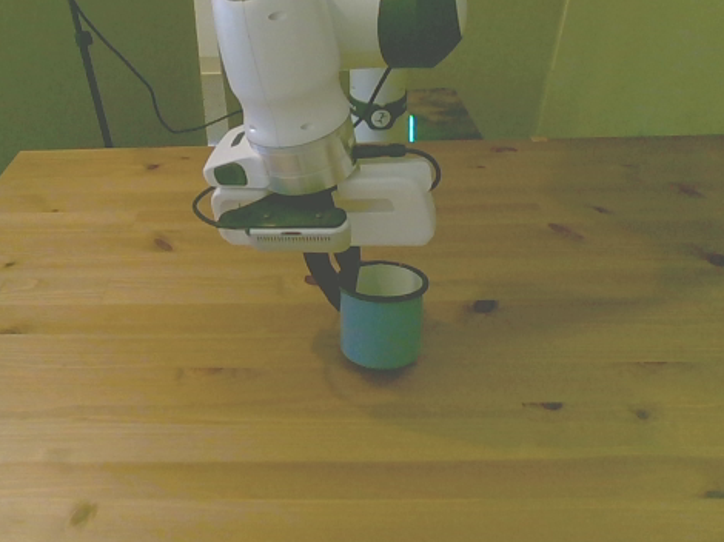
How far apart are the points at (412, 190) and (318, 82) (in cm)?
12.0
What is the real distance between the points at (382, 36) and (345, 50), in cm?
3.4
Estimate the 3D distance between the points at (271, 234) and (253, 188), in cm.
6.1
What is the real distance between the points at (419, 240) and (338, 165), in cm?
10.1
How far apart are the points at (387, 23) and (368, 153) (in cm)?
10.1
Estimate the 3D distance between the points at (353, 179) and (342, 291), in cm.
14.4
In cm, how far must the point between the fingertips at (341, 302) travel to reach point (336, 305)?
1.3
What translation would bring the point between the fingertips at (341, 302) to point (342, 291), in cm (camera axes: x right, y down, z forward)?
-0.1, -1.5, -2.6
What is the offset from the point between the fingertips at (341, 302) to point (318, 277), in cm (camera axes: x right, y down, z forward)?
-2.5, -2.9, -2.9
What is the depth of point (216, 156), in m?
0.524
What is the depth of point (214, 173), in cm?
51.5
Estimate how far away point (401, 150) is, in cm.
48.3
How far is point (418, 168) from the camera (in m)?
0.490
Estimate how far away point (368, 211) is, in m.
0.513
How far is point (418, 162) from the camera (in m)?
0.486
